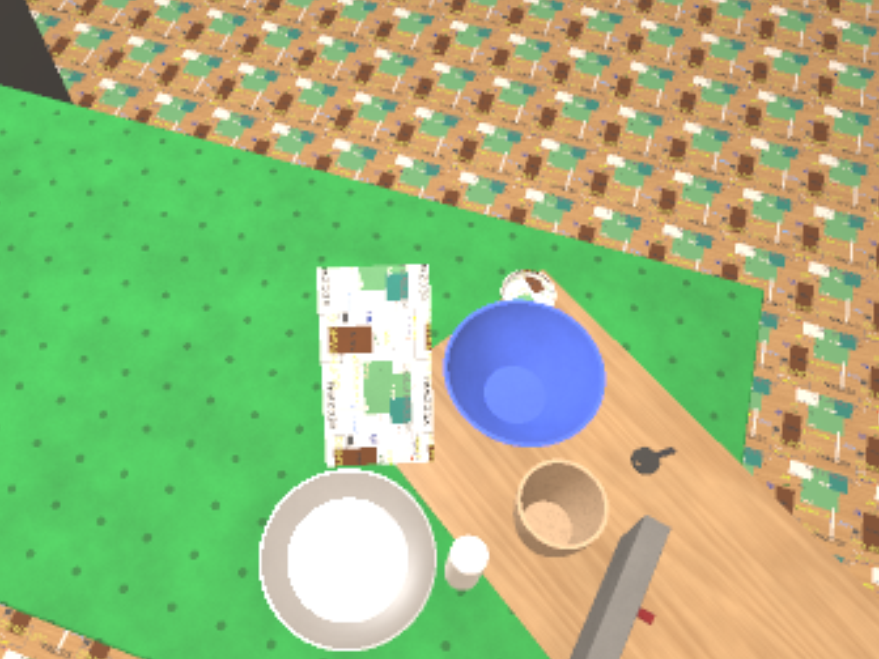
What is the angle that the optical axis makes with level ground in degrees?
63

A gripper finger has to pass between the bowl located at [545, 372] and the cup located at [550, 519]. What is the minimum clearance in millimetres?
19

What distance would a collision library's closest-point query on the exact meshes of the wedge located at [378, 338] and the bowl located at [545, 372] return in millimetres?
11

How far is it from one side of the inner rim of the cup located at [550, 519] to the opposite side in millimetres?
70

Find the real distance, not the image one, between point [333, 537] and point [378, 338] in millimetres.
188

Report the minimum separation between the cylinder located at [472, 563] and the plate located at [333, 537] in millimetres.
8

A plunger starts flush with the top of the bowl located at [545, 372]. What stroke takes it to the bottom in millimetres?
59

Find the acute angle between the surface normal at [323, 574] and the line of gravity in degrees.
0

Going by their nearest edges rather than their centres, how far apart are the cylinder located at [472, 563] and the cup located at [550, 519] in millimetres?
36

